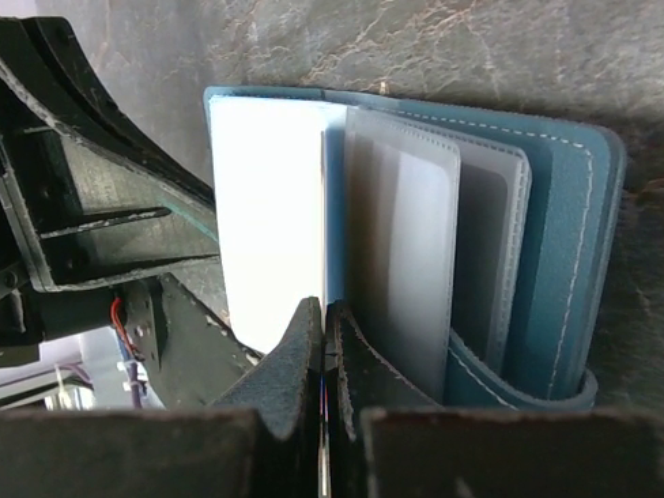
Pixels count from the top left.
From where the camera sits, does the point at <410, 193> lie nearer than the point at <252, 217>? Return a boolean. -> True
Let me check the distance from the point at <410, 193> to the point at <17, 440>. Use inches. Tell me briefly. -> Straight-line distance, the point at <410, 193> to the point at <17, 440>: 3.3 in.
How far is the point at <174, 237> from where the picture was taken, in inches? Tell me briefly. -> The point at <174, 237> lies at roughly 8.3 in from the camera.
